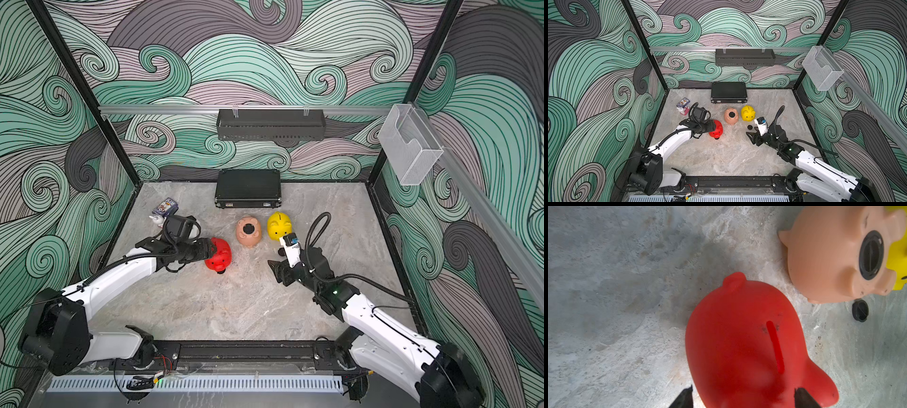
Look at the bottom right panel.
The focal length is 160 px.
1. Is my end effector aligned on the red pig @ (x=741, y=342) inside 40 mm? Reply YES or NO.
YES
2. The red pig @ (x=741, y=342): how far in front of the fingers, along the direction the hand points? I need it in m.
Approximately 0.020 m
